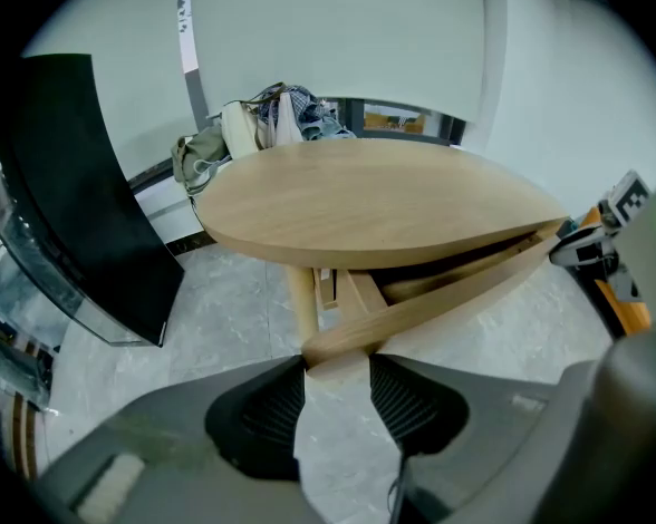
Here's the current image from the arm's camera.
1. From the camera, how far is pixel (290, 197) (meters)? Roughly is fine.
Somewhere near 0.14 m.
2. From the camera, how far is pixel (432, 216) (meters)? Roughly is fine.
Somewhere near 0.11 m.
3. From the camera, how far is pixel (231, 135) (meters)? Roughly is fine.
Somewhere near 0.55 m.
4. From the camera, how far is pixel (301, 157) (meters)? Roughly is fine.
Somewhere near 0.25 m.
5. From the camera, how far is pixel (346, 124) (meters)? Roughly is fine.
Somewhere near 0.83 m.
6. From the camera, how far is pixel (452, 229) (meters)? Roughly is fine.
Somewhere near 0.10 m.
